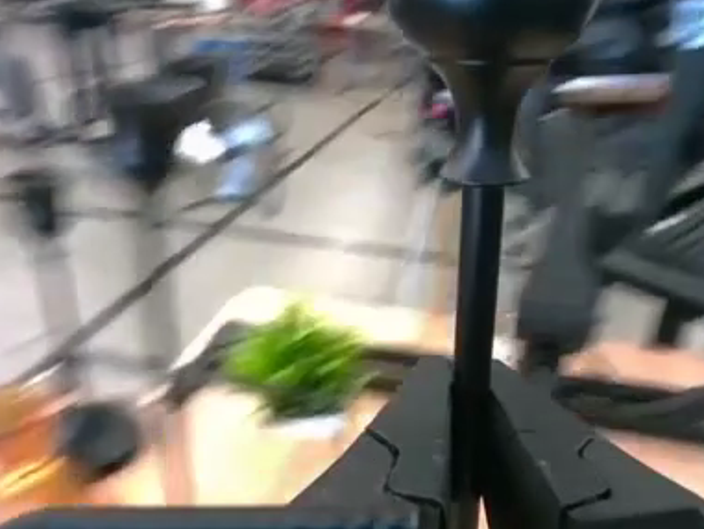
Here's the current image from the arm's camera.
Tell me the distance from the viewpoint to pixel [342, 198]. 11.3 ft
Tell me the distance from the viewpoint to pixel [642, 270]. 2.6 ft
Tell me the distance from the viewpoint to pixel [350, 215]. 10.6 ft
